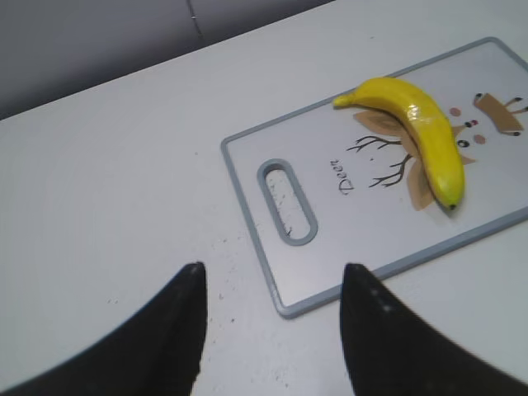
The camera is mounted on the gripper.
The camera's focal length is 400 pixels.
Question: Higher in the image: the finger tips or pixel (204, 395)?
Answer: the finger tips

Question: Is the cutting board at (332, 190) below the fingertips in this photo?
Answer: no

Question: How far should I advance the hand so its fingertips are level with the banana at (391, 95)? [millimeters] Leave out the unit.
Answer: 323

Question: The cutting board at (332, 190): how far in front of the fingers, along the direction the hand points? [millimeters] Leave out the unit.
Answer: 278

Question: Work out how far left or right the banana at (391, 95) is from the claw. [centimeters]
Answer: right by 12.4

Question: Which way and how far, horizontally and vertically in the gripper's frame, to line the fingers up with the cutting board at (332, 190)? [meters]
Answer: right by 0.063, down by 0.074

